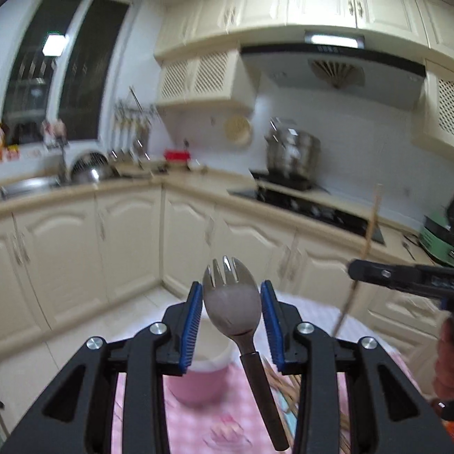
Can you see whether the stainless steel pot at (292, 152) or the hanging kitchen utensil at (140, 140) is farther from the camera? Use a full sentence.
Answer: Seen from the camera, of the stainless steel pot at (292, 152) and the hanging kitchen utensil at (140, 140) the further one is the hanging kitchen utensil.
